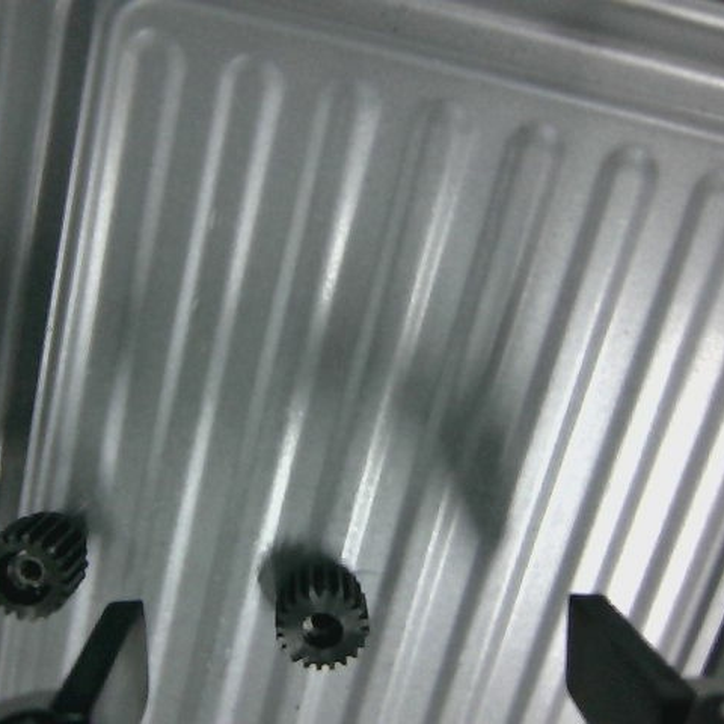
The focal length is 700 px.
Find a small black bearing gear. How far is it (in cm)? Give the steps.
Position in the image: (33, 564)
Edge pixels: (9, 525), (66, 599)
Size in pixels = √((66 - 9)² + (599 - 525)²) = 93 px
Actual size ≈ 2.1 cm
Depth = focal length · actual size / size in pixels = 700 · 2.1 / 93 = 15.8 cm
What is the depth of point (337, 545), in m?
0.166
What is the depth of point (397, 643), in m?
0.171
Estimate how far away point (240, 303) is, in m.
0.154
